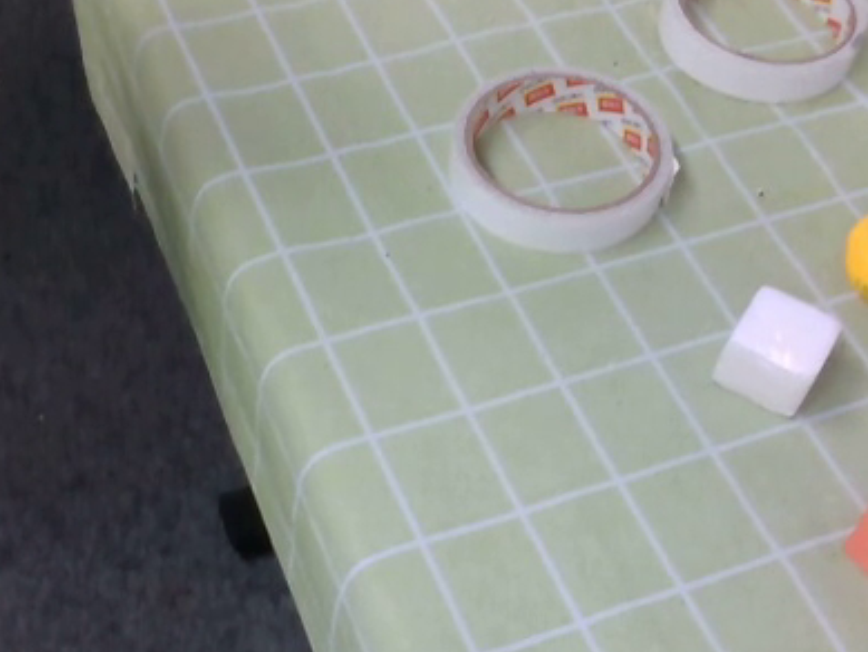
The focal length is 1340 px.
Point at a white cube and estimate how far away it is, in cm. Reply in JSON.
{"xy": [779, 344], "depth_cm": 51.0}
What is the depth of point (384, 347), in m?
0.535
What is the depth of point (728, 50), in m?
0.609
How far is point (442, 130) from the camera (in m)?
0.599
